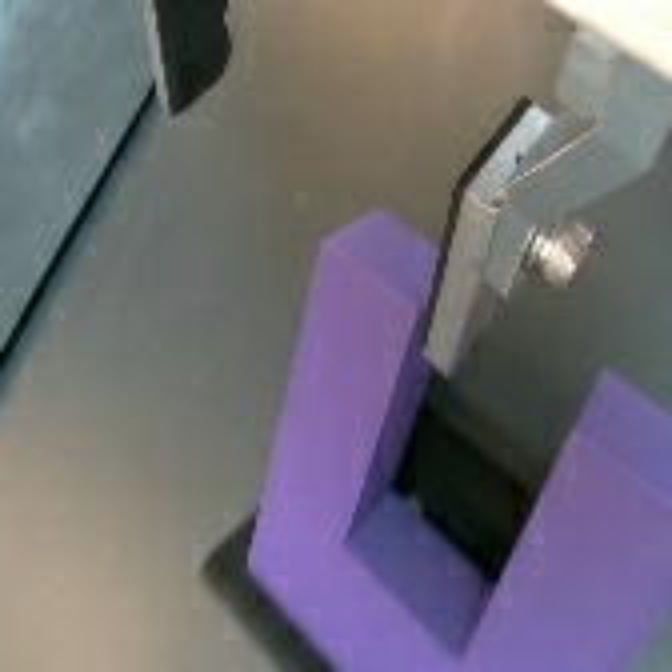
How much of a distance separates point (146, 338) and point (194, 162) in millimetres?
68

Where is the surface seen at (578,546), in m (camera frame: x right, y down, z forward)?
(0.055, 0.036, 0.148)

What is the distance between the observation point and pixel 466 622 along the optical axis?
18.6 cm

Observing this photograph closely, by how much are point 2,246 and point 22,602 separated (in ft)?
0.412

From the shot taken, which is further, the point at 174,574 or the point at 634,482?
the point at 174,574

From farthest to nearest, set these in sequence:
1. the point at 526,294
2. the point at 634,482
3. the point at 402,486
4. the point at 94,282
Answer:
1. the point at 94,282
2. the point at 526,294
3. the point at 402,486
4. the point at 634,482

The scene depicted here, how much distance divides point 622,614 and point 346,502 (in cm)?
7.3

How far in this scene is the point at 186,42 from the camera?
15.4 centimetres

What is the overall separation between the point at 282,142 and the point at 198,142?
0.044 m

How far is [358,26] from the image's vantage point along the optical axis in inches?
11.44

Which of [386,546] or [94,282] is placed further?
[94,282]

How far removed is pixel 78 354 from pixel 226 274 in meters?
0.080

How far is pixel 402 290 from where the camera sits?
15.9cm

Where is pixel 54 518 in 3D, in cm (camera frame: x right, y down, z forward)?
(-12.9, 6.2, 27.5)

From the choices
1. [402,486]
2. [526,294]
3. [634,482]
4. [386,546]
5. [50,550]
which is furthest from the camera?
[50,550]

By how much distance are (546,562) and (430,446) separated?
58 mm

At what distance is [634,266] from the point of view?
0.785 ft

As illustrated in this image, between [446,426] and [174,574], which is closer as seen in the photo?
[446,426]

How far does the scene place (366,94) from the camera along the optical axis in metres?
0.282

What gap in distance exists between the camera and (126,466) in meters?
0.272

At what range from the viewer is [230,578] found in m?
0.213

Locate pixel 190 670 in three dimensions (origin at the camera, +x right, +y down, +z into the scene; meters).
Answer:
(-0.058, 0.100, 0.246)

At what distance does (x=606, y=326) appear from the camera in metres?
0.237
